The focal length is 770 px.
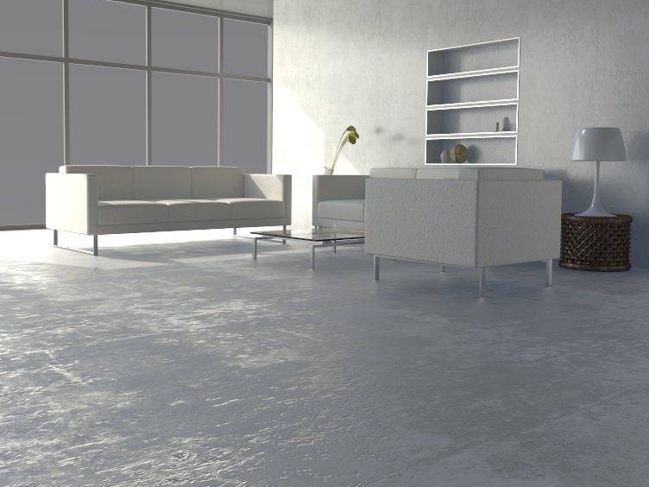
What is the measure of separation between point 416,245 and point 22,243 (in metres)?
3.67

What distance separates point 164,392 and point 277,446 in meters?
0.54

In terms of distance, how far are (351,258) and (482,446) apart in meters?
3.74

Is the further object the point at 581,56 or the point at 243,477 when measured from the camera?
the point at 581,56

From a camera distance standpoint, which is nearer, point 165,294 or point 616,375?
point 616,375

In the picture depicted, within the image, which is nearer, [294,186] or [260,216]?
[260,216]

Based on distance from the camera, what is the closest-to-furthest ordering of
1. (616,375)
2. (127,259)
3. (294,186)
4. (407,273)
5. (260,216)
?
(616,375) < (407,273) < (127,259) < (260,216) < (294,186)

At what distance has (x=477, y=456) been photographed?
1.76 m

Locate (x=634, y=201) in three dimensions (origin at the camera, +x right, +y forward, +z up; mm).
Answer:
(2119, 5329, 288)

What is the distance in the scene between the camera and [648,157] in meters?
5.23

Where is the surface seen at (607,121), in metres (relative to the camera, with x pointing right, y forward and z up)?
(1.98, 5.44, 0.86)

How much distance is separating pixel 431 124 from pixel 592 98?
1545 mm

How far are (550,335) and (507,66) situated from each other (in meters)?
3.74

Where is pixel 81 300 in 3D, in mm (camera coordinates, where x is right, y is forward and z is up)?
(-1169, 3645, -276)

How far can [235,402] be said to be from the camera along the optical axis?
2.11 metres

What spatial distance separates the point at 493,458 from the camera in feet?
5.74

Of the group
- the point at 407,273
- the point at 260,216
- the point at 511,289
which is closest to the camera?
the point at 511,289

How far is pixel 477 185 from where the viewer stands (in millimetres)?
3819

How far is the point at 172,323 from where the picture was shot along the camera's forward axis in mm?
3159

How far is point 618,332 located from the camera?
3.15 meters

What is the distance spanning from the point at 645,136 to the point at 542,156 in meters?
0.79

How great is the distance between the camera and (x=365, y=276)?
4.62 m

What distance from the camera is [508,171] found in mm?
4076
